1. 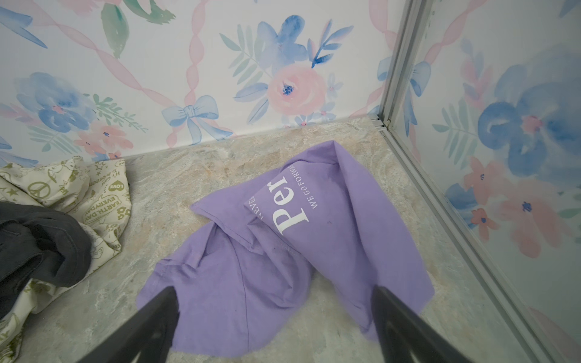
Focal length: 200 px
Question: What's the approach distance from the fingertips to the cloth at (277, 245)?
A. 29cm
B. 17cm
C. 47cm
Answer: B

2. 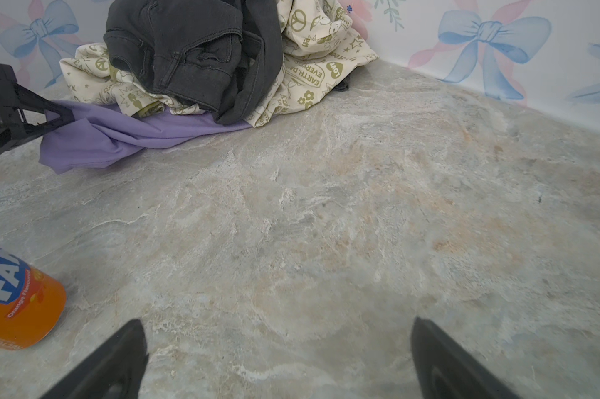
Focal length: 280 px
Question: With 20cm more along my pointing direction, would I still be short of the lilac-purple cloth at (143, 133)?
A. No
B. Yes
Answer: B

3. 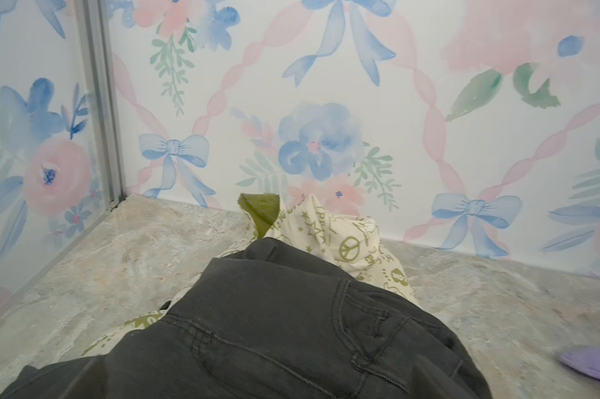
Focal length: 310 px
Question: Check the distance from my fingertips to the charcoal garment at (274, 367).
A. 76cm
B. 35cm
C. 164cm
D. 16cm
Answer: D

